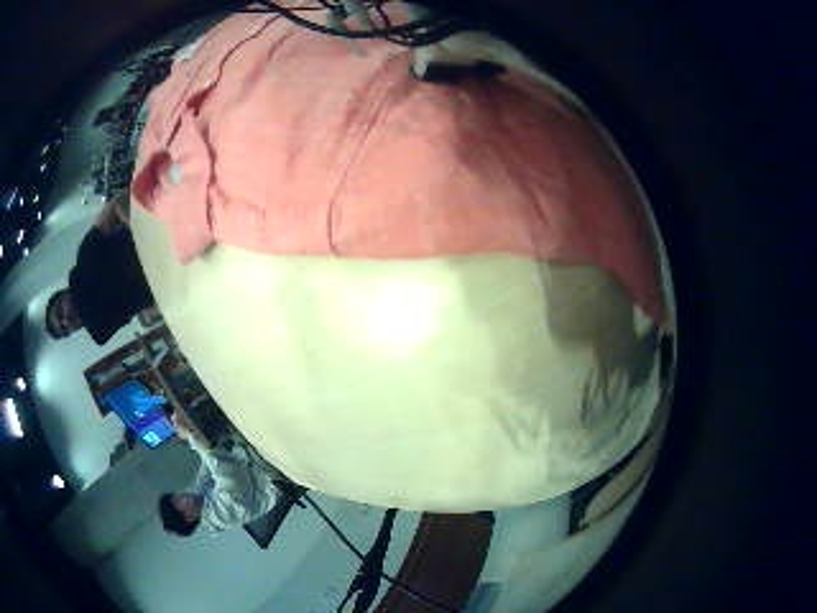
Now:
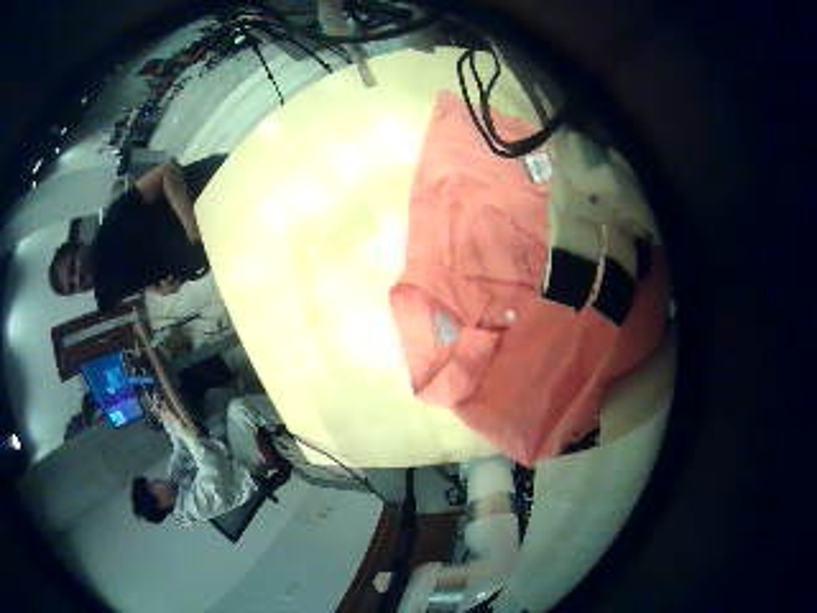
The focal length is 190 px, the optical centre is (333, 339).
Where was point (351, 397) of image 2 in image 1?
[259, 401]
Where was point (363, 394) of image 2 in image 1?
[267, 397]
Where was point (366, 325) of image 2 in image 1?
[213, 273]
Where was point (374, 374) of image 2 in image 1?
[258, 360]
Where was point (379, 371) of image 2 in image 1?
[260, 354]
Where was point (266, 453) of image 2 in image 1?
hidden
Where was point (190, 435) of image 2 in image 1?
[202, 447]
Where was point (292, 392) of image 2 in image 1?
[221, 396]
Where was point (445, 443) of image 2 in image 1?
[440, 488]
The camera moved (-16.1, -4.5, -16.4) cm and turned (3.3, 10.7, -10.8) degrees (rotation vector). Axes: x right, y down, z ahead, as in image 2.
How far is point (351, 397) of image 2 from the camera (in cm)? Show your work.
In image 1: (259, 401)
Lens distortion: small
With the camera's turn undone = (259, 401) rotated by (-3.3, -10.7, 10.8) degrees = (199, 400)
Disparity in x = 199 - 351 = -152 px
Pixels from centre = 199 - 333 = -134 px
Depth = (focal length * move right - pixels from centre * move ahead) / disparity = (190 * (-16.1) - (-134) * (-16.4)) / (-152) = (-3059 - 2197.6) / (-152) = -5256.6 / (-152) = 34.6 cm
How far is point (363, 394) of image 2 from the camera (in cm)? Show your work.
In image 1: (267, 397)
Lens distortion: small
With the camera's turn undone = (267, 397) rotated by (-3.3, -10.7, 10.8) degrees = (210, 397)
Disparity in x = 210 - 363 = -153 px
Pixels from centre = 210 - 333 = -123 px
Depth = (focal length * move right - pixels from centre * move ahead) / disparity = (190 * (-16.1) - (-123) * (-16.4)) / (-153) = (-3059 - 2017.2) / (-153) = -5076.2 / (-153) = 33.2 cm
